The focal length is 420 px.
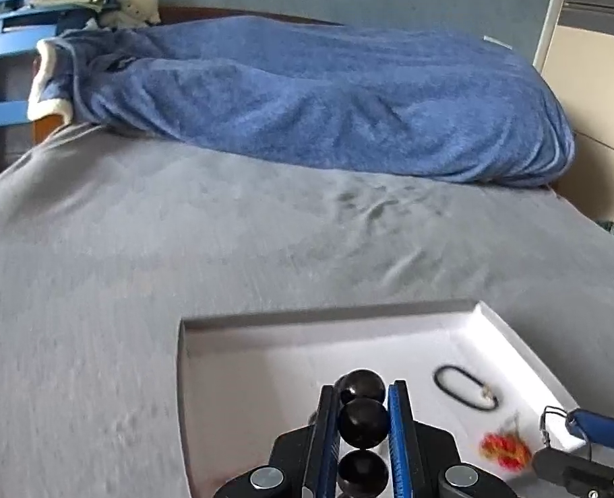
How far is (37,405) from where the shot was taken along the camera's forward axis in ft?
0.803

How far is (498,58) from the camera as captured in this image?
1.050 meters

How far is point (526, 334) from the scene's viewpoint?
0.416 metres

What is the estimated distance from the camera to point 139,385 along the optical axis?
286mm

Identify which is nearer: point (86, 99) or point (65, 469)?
point (65, 469)

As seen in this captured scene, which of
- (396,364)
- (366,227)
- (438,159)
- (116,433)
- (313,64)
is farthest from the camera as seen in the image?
(313,64)

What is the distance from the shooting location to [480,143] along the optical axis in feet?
2.992

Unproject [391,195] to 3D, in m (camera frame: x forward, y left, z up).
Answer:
(0.767, -0.157, 0.102)

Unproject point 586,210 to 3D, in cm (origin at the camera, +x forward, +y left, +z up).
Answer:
(144.0, -114.5, 19.1)

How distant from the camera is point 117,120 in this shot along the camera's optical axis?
0.824 m

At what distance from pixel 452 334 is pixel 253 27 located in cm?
102.4

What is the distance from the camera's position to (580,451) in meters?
0.207

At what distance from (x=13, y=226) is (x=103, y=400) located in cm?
31.8

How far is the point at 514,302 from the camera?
478mm

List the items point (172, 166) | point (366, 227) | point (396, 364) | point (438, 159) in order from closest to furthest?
point (396, 364)
point (366, 227)
point (172, 166)
point (438, 159)

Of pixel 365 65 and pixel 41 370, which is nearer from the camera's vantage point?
pixel 41 370

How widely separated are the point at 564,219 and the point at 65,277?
962 mm

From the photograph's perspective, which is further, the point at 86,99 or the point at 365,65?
the point at 365,65

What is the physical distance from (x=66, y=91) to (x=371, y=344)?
2.725ft

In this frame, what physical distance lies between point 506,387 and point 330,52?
98.5cm

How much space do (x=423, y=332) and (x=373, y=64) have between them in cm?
87.7

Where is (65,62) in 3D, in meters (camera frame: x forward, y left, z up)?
(0.736, 0.541, 0.420)

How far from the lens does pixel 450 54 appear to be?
1068 mm
